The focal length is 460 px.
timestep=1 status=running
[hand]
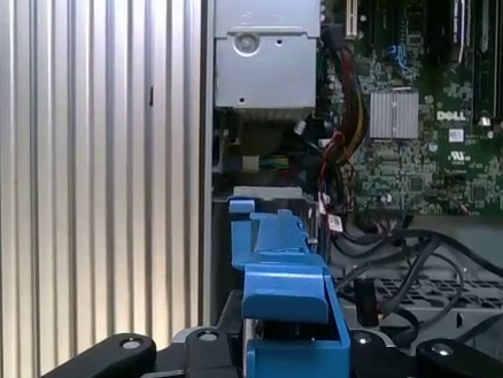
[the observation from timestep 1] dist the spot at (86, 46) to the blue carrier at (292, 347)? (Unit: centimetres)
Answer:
approximately 41.1 cm
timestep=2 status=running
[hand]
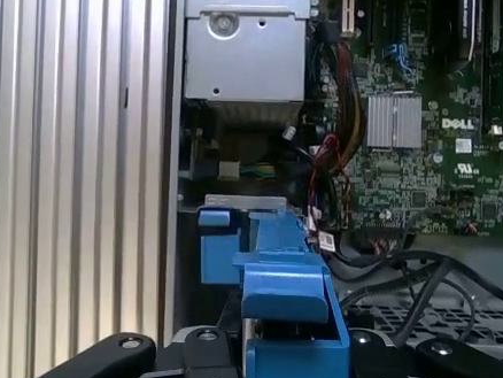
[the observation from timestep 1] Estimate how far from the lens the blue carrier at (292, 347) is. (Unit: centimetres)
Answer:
approximately 10.7 cm
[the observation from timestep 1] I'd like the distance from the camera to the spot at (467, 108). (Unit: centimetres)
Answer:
approximately 42.0 cm
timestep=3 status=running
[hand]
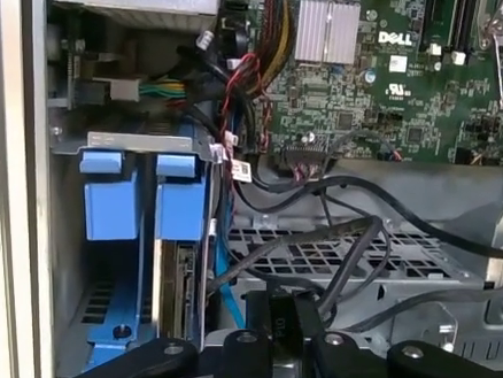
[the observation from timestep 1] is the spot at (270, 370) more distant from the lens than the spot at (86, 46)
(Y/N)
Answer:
N
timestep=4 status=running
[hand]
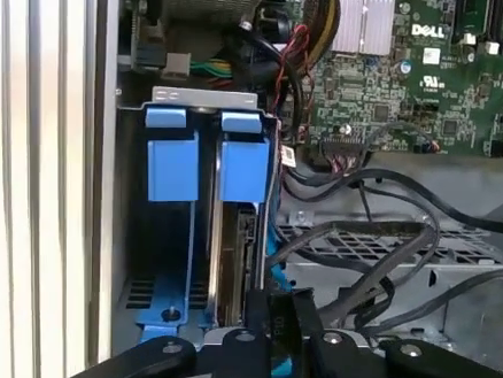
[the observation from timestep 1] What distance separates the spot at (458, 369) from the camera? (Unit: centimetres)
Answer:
approximately 10.6 cm
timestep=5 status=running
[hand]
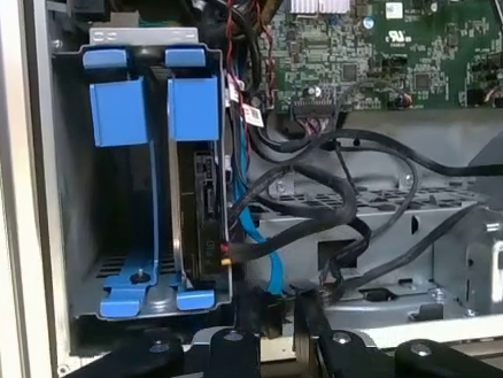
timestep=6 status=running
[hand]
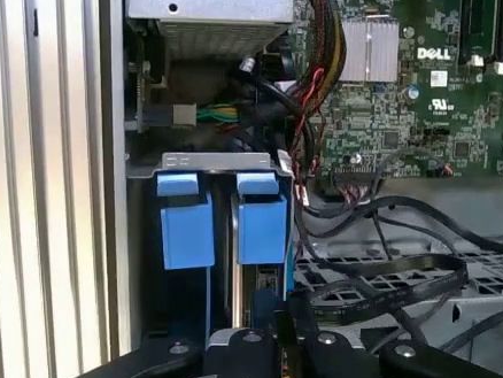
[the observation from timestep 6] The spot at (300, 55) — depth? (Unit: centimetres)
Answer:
approximately 31.3 cm
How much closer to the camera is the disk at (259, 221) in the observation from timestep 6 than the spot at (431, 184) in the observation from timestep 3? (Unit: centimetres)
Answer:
19.8 cm
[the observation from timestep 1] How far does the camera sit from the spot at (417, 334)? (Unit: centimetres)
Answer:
approximately 35.4 cm
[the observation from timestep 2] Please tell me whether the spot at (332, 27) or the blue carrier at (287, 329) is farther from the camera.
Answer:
the spot at (332, 27)
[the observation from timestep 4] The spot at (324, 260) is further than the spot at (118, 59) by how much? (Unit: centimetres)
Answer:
approximately 8.7 cm
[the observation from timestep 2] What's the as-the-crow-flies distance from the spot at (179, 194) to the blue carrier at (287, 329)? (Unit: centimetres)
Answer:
approximately 15.4 cm
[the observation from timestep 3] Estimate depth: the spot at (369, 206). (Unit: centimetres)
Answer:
approximately 38.2 cm
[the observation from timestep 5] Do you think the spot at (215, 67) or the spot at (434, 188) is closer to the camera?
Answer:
the spot at (215, 67)
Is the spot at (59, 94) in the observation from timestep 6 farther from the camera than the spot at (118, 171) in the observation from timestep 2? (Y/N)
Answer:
N
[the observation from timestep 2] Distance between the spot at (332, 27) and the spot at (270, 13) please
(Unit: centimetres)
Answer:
approximately 10.0 cm
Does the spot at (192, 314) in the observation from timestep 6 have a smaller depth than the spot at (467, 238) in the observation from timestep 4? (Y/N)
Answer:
Y
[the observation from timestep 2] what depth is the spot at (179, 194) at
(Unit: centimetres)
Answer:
approximately 25.7 cm
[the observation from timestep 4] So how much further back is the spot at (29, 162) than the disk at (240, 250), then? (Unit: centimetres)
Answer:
approximately 11.4 cm
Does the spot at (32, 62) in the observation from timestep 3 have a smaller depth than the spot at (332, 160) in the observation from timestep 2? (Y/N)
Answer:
Y
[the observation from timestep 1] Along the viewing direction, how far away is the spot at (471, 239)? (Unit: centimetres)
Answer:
approximately 44.3 cm
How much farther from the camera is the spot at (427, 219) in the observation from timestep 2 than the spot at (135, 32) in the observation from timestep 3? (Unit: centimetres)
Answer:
8.0 cm
